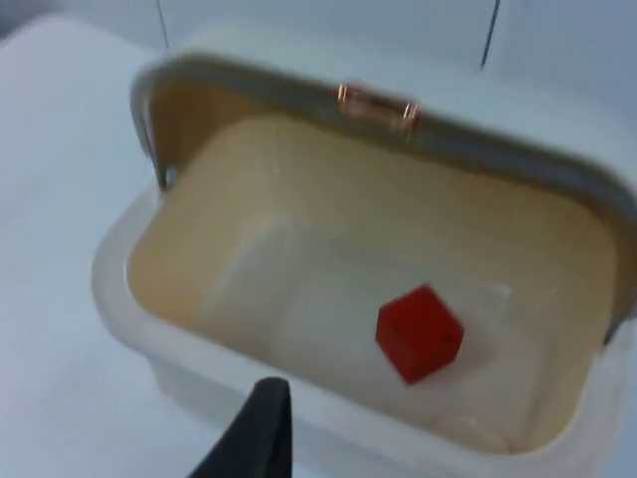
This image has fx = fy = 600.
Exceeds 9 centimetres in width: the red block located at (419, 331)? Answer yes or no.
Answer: No.
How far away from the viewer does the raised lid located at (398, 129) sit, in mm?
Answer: 317 millimetres.
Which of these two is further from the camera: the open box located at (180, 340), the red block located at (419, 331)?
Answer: The red block.
